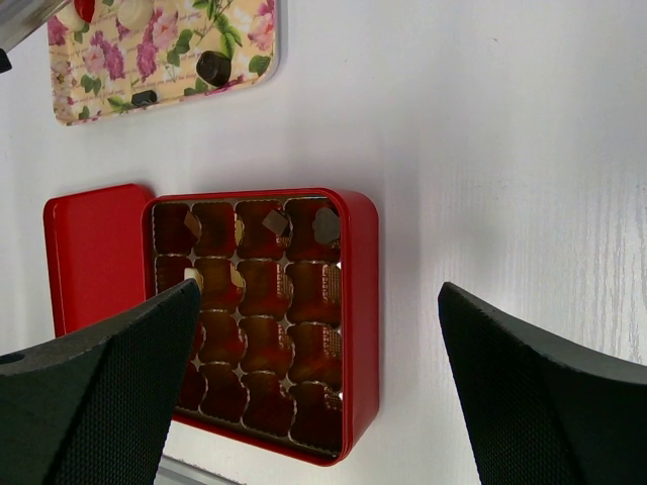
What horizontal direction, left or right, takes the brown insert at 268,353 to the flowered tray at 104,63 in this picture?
left

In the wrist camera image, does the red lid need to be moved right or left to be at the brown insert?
right

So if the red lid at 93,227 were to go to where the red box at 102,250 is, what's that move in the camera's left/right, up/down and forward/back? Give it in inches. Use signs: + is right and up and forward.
0.5, -1.0, -0.2

